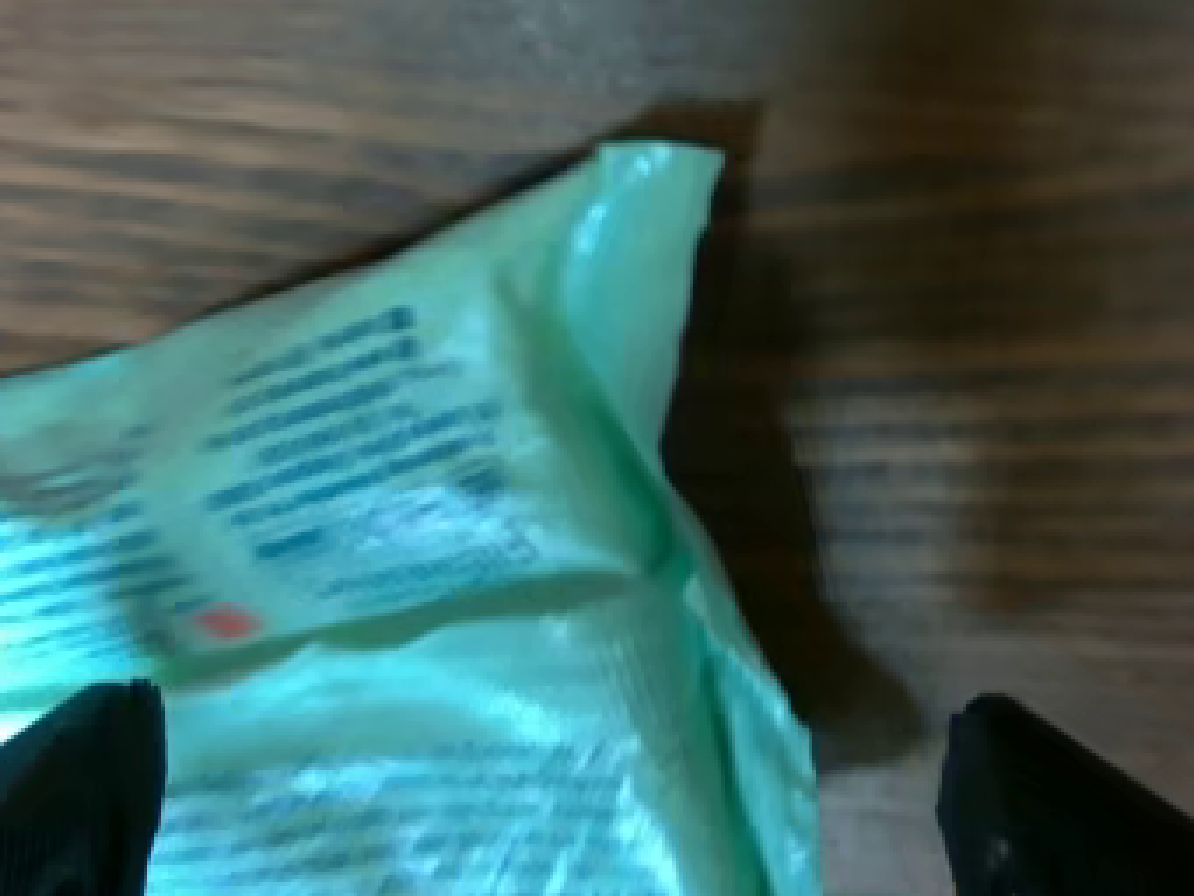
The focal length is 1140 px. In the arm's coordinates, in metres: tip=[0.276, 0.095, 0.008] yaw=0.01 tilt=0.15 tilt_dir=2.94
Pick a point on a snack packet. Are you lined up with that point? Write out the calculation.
Snack packet: pixel (323, 512)
Spot straight below the gripper: (563, 708)
Offset right in the picture ≈ -0.022 m
Offset up in the picture ≈ 0.014 m
Picture right, in the arm's axes = (cos(yaw), sin(yaw)) = (cos(0.01), sin(0.01)) = (1.000, 0.010)
Picture up, in the arm's axes = (-sin(yaw), cos(yaw)) = (-0.010, 1.000)
Move = offset right * picture right + offset up * picture up = -0.022 * (1.000, 0.010) + 0.014 * (-0.010, 1.000) = (-0.022, 0.014) m
New position = tip + move = (0.276, 0.095) + (-0.022, 0.014) = (0.254, 0.109) m
Length of the move = sqrt((-0.022)^2 + 0.014^2) = 0.026 m
Lined up (within 0.02 m)? 0.026 >= 0.02, so no
